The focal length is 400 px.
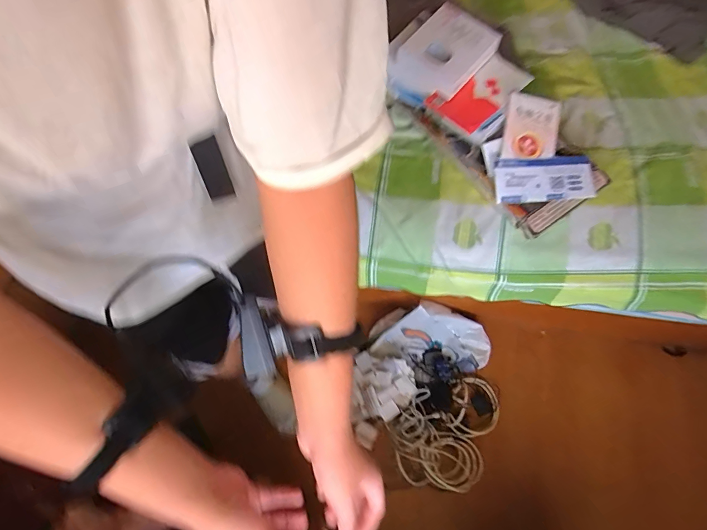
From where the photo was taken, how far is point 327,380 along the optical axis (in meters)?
0.371

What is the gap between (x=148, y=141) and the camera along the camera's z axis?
0.324 meters

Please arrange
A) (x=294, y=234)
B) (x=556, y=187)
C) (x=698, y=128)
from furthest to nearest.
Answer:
(x=698, y=128)
(x=556, y=187)
(x=294, y=234)

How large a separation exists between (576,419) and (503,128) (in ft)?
2.633

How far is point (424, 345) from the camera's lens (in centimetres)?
117.4

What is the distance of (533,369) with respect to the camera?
1.165 metres

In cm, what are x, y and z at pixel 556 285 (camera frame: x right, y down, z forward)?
(44.2, 4.6, 87.8)

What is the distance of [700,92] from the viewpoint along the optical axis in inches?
35.85

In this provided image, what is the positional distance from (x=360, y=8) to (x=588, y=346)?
1146 millimetres

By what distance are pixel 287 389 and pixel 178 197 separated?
0.798 metres

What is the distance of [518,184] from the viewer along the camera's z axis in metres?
0.871

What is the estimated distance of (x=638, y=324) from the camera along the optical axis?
105.4 centimetres

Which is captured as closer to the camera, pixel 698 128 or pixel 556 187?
pixel 556 187

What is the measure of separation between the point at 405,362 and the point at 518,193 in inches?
21.08

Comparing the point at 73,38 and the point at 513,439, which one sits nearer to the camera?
the point at 73,38

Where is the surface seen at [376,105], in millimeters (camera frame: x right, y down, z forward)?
(19, -127, 320)

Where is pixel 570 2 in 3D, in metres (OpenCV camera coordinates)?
(0.570, -0.691, 1.061)

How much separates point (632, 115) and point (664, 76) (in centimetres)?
13.6

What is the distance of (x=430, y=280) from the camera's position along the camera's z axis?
0.928 m

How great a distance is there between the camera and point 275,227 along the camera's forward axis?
0.348m

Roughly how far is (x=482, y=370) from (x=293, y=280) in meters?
1.001

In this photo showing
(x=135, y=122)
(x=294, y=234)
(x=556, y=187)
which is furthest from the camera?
(x=556, y=187)

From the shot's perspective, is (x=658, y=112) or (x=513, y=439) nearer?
(x=658, y=112)
